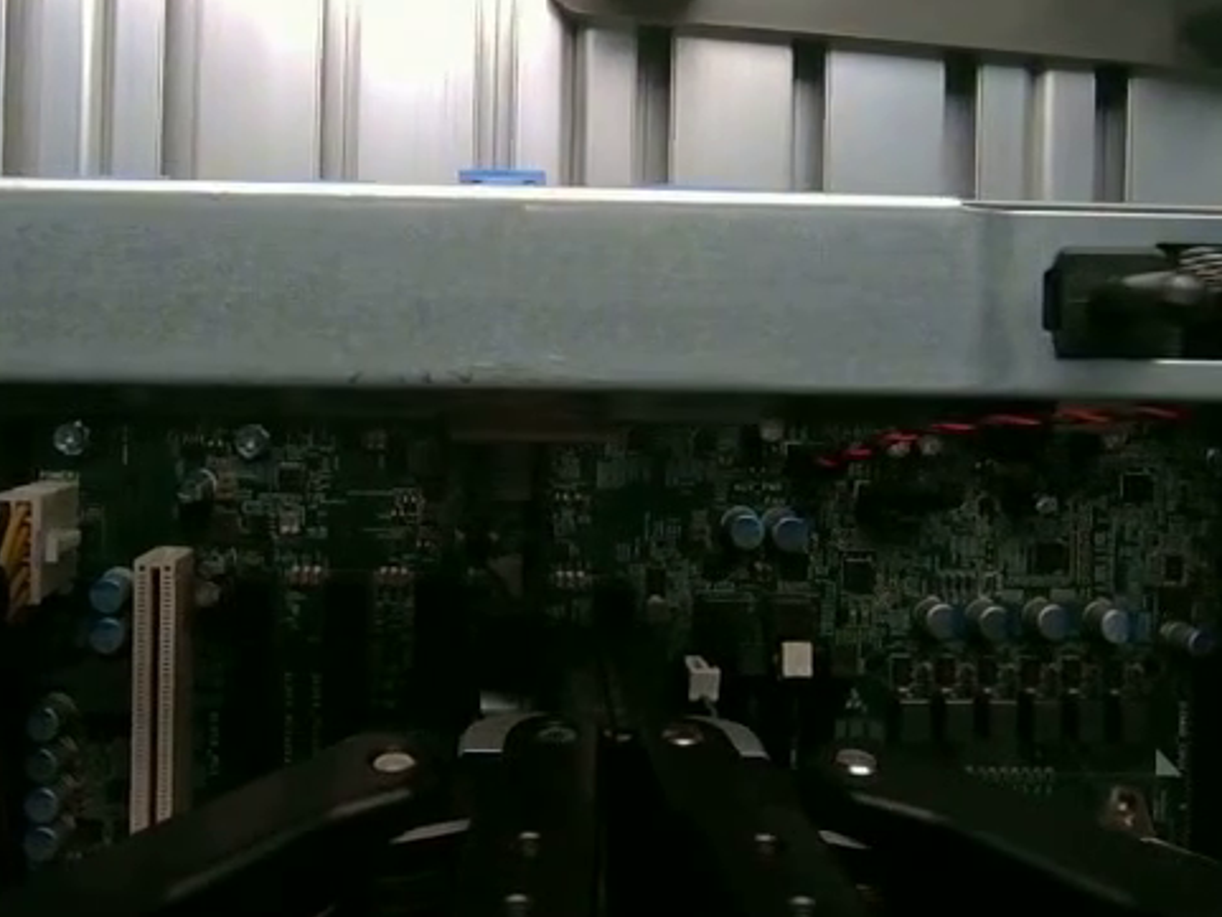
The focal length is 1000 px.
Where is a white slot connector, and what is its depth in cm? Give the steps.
Position in the image: (31, 522)
Edge pixels: (31, 483), (31, 605)
Span in pixels = 605 − 483 = 122 px
True span ≈ 2.5 cm
Distance from the camera = focal length × true span ÷ span in pixels = 1000 × 2.5 ÷ 122 = 20.5 cm
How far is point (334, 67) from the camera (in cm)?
24.9
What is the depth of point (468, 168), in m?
0.250
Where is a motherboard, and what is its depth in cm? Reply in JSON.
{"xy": [992, 590], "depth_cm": 23.5}
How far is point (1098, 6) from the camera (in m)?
0.251
